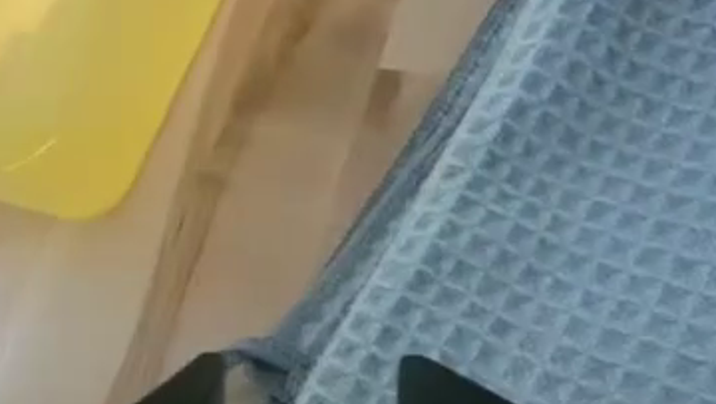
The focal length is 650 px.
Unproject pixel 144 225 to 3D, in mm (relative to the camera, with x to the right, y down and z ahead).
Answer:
(-66, 7, 193)

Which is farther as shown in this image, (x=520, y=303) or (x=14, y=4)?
(x=14, y=4)

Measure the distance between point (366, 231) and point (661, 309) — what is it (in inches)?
2.85

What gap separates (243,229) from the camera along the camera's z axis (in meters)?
0.188

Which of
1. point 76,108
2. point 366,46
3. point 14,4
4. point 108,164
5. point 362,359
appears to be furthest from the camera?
point 14,4

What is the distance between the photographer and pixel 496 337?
0.508 ft

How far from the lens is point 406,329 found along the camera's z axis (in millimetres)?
149

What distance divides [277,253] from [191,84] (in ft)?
0.235

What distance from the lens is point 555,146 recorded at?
17.8 cm

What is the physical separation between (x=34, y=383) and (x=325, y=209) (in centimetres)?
9.9

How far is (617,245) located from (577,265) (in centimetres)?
1.1

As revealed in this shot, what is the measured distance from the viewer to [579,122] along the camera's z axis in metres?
0.180

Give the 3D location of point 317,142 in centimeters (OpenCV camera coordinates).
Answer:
(-1.3, -1.8, 19.8)

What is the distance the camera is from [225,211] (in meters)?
0.191

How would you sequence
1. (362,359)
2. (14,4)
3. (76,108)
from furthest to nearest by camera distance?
(14,4), (76,108), (362,359)

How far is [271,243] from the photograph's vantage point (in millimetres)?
185

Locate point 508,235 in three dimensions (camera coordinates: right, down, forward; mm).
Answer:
(36, 9, 168)

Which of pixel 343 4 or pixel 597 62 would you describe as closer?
pixel 597 62

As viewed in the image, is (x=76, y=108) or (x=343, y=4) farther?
(x=343, y=4)

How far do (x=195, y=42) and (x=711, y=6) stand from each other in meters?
0.149

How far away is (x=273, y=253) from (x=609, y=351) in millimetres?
88

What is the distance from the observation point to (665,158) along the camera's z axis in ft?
0.579

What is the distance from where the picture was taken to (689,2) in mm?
185
